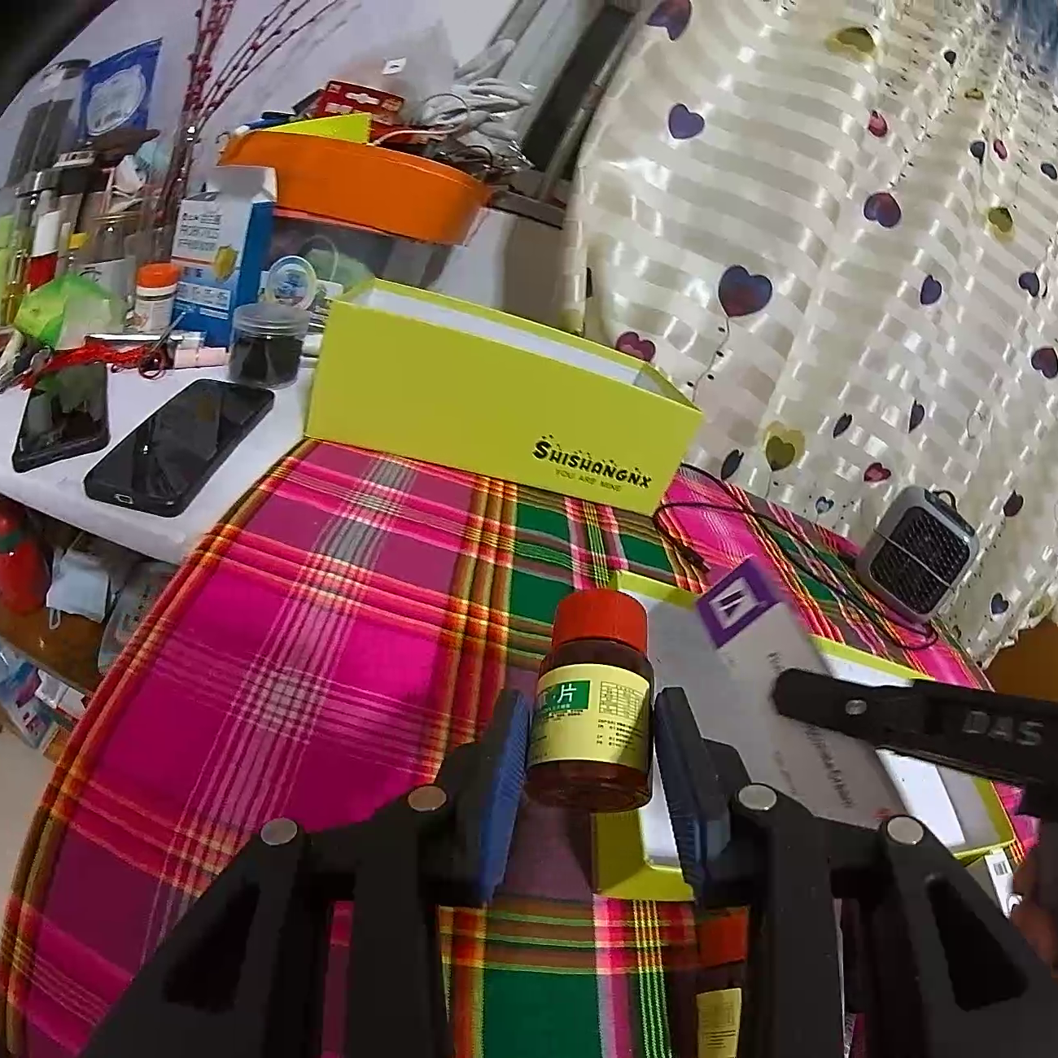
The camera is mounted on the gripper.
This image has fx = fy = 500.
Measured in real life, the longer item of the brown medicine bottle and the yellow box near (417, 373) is the yellow box.
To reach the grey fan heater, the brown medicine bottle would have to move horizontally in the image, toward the right.
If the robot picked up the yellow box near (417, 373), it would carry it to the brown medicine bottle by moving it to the right in the frame.
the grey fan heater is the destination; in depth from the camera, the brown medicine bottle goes farther
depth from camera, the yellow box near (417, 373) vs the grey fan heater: closer
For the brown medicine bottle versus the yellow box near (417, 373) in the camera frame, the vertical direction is down.
